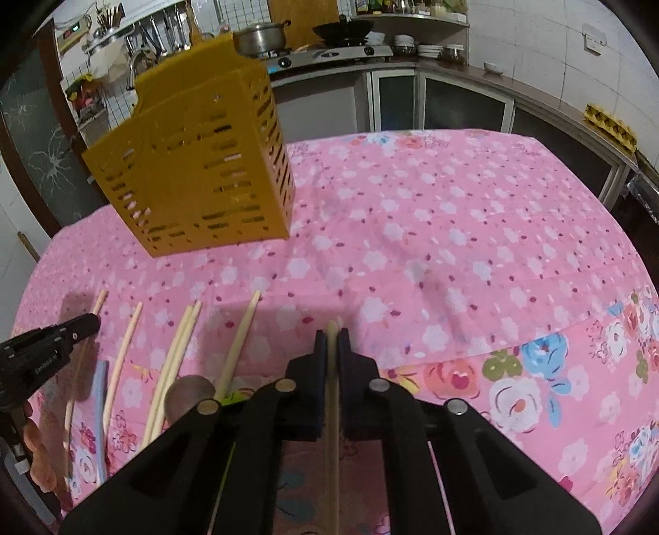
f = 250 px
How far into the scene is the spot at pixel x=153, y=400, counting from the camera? 11.9 cm or so.
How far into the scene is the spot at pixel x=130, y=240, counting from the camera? 23.3 cm or so.
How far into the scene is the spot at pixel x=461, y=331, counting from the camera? 12.9 cm or so.
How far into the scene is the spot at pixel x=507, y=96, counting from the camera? 61.2 cm or so.
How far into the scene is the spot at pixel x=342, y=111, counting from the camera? 101.3 cm or so.
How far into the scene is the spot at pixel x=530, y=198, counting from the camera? 19.2 cm or so.
